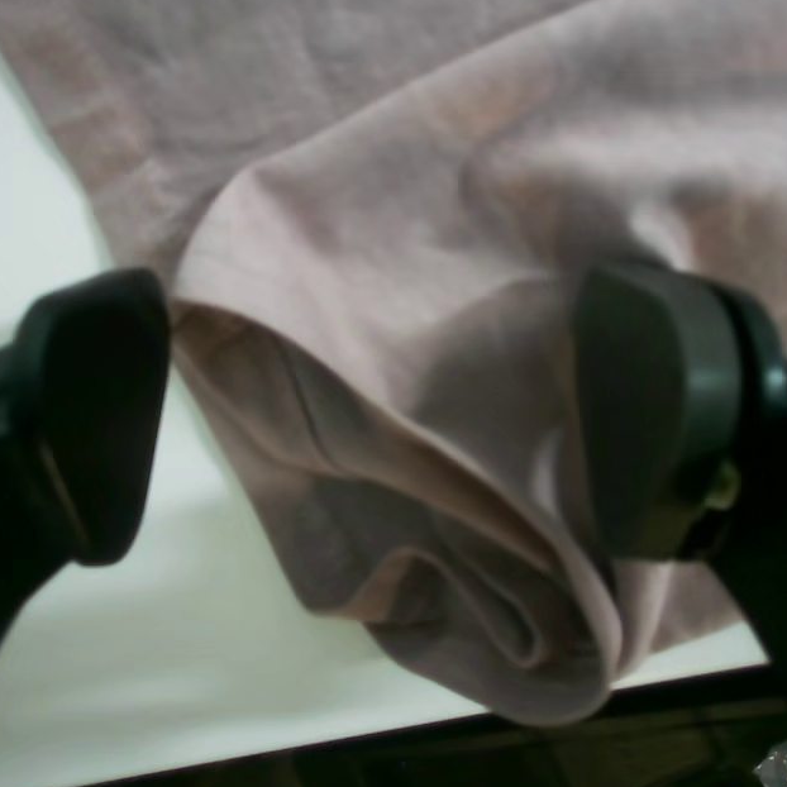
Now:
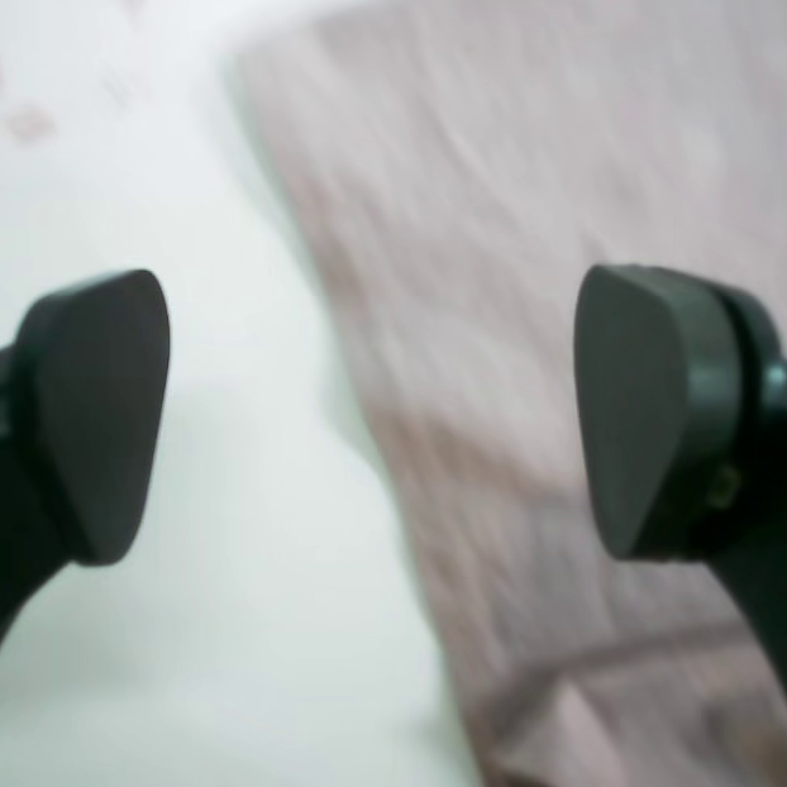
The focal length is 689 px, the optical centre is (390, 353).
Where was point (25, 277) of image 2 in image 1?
out of view
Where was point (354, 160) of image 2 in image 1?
out of view
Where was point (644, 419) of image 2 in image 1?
on the gripper
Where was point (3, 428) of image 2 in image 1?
on the gripper
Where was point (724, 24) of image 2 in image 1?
out of view
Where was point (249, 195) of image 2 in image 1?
out of view
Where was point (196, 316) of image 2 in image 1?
out of view
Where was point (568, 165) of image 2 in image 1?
out of view
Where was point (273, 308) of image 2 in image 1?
out of view
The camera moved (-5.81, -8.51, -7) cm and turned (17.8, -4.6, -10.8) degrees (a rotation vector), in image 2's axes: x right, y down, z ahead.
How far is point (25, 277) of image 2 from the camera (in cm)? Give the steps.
Match in image 1: out of view, so can't triangulate
Estimated depth ≈ 26.8 cm
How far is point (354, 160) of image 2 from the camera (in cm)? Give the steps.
Match in image 1: out of view, so can't triangulate
Estimated depth ≈ 23.6 cm
